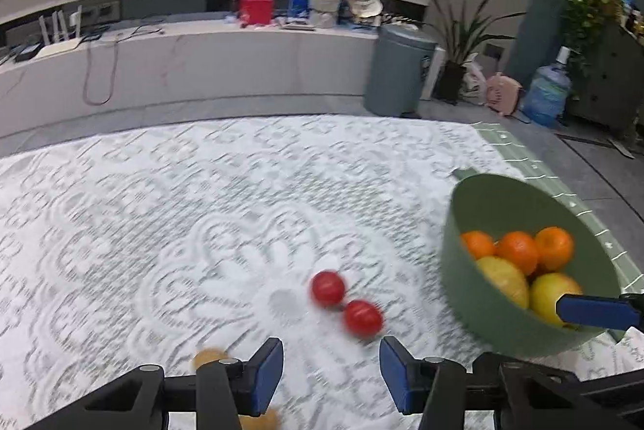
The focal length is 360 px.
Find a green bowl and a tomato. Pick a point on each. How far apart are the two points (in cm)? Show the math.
Green bowl: pixel (494, 205), depth ≈ 35.9 cm
Tomato: pixel (362, 319), depth ≈ 27.1 cm
Difference in the image plane ≈ 18.3 cm
Depth difference = 35.9 − 27.1 = 8.8 cm
Total distance = √(difference in the image plane² + depth difference²) = √(18.3² + 8.8²) = 20.3 cm
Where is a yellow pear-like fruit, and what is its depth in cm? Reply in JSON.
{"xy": [503, 273], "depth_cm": 27.8}
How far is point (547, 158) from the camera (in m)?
1.656
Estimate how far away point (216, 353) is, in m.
0.233
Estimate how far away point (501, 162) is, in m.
0.551
